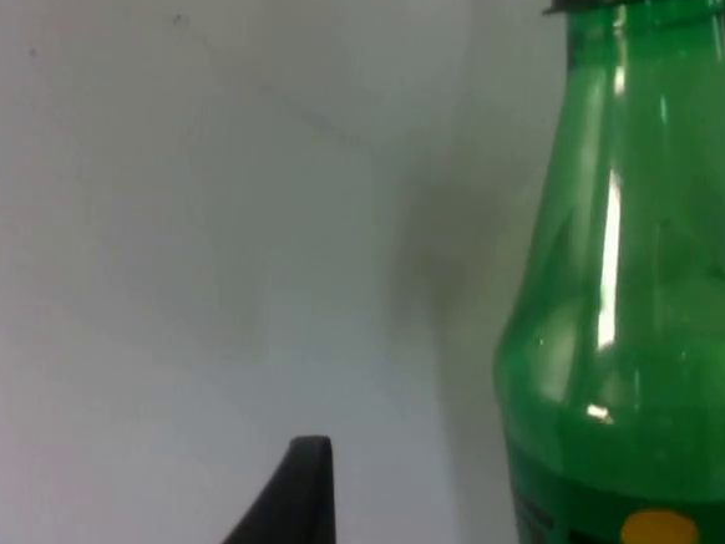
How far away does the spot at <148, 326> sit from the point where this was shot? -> Approx. 6.0 inches.
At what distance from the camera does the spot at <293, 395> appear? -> Approx. 6.3 inches.
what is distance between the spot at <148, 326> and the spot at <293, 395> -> Approx. 1.3 inches.
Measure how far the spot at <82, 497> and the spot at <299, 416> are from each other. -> Approx. 1.9 inches.
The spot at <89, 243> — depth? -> Approx. 5.7 inches.
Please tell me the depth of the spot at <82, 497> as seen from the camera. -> Approx. 6.2 inches.
